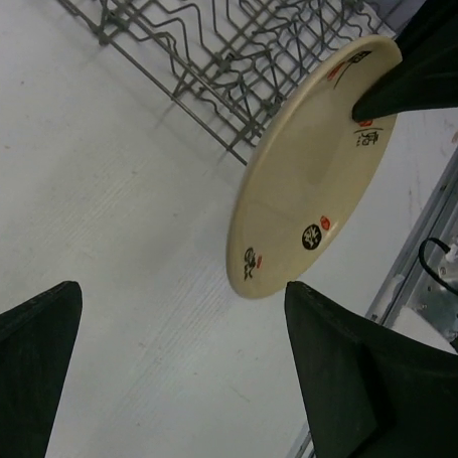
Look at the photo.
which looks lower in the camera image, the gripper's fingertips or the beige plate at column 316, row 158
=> the gripper's fingertips
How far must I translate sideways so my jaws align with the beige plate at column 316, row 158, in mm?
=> right 78 mm
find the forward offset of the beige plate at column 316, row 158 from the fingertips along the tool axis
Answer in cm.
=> about 10.9 cm
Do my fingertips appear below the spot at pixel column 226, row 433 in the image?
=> no
